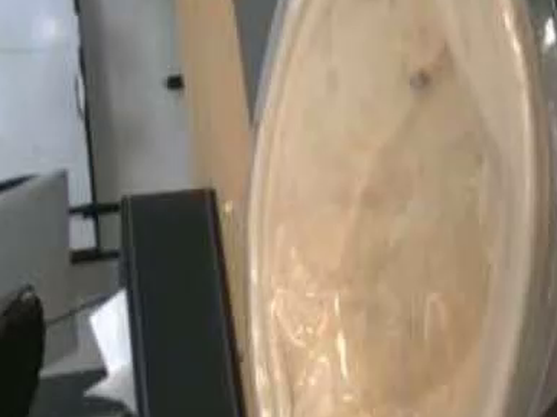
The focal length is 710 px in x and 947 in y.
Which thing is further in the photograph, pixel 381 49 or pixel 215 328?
pixel 215 328

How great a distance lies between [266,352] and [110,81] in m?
3.198

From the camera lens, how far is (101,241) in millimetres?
2832

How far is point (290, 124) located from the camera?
0.261 m

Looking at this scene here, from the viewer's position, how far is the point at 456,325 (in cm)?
19.5

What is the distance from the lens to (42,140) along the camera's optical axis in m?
2.854

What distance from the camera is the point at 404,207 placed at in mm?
227

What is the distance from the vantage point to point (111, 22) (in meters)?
3.431

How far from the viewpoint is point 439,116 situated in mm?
207

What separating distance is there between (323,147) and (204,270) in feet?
1.415

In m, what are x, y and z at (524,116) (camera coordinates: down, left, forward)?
(-0.011, -0.040, 0.116)

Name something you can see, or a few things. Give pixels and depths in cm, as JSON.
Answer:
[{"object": "bowl", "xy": [401, 227], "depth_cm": 23.1}]

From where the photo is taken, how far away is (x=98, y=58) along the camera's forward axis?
336.7 centimetres

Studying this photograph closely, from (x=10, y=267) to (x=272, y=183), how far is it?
5.415ft

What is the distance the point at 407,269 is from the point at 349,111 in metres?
0.044

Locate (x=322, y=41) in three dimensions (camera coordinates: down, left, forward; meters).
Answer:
(-0.041, -0.014, 0.231)
